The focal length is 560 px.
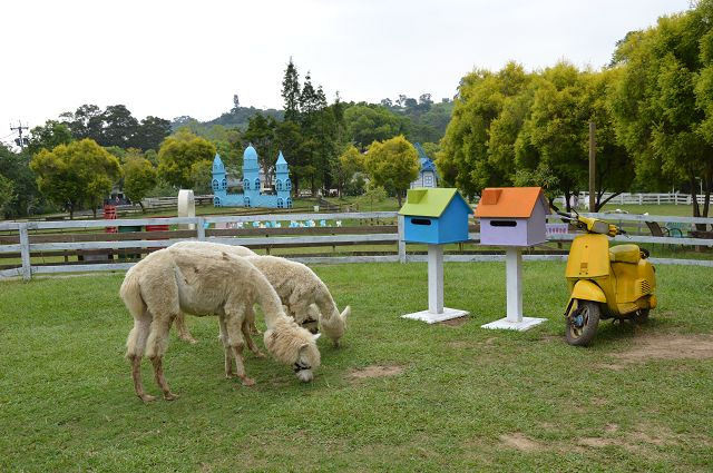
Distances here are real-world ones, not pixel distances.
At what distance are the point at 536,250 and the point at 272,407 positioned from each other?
35.3 feet

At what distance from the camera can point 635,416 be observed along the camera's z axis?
14.4 feet

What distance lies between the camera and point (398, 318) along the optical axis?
797 centimetres

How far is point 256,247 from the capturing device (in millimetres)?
14344

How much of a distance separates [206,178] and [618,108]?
44053 mm

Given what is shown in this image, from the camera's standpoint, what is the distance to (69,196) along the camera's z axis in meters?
37.8

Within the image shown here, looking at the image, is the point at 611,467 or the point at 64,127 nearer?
the point at 611,467

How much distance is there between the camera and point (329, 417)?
4.59 meters

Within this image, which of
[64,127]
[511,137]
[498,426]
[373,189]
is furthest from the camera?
[64,127]

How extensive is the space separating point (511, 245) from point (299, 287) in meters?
2.79

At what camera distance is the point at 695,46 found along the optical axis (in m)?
13.5

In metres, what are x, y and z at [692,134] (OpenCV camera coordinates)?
(8.00, -2.44, 13.23)

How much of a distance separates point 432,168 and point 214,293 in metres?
58.0

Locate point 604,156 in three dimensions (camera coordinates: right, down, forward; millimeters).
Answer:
(7734, -2503, 17328)

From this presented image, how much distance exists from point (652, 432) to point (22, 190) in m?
50.7

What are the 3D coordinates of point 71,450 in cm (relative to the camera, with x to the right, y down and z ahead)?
(-219, 164, 427)

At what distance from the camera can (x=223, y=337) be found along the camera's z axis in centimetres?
604

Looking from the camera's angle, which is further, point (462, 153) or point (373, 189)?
point (373, 189)

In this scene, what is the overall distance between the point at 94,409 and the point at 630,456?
14.7 feet

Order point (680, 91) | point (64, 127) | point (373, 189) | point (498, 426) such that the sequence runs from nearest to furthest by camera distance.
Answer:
point (498, 426) → point (680, 91) → point (373, 189) → point (64, 127)

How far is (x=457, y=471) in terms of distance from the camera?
12.0 ft

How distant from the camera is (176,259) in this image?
17.9ft

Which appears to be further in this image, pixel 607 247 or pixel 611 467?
pixel 607 247
